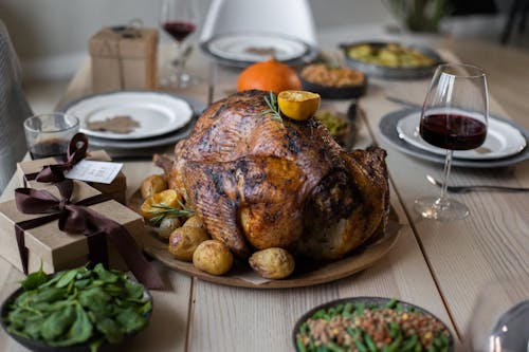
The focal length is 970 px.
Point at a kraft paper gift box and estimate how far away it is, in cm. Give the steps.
Location: (95, 155)
Edge pixels: (17, 168), (126, 182)
Size in the image = sqrt((126 - 17)^2 + (182 - 168)^2) = 110 px
Actual size: about 16.9 cm
Depth = focal length * actual size / size in the image = 970 * 16.9 / 110 = 149.0 cm
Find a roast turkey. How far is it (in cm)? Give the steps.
Location: (278, 181)
Edge pixels: (175, 147), (386, 217)
Size in the image = sqrt((386 - 175)^2 + (217 - 147)^2) = 222 px
Actual size: about 31.1 cm
Depth = focal length * actual size / size in the image = 970 * 31.1 / 222 = 135.9 cm
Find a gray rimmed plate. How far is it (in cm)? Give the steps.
Location: (147, 141)
Edge pixels: (59, 110), (196, 119)
Size in the image = sqrt((196 - 59)^2 + (119 - 110)^2) = 137 px
Actual size: about 25.0 cm
Depth = focal length * actual size / size in the image = 970 * 25.0 / 137 = 177.0 cm
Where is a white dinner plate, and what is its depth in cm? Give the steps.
Location: (138, 110)
Edge pixels: (66, 111), (192, 113)
Size in the image = sqrt((192 - 66)^2 + (113 - 111)^2) = 126 px
Actual size: about 24.8 cm
Depth = focal length * actual size / size in the image = 970 * 24.8 / 126 = 190.9 cm
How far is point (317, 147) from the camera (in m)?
1.353
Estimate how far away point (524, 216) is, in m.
1.571
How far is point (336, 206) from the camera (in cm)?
132.6
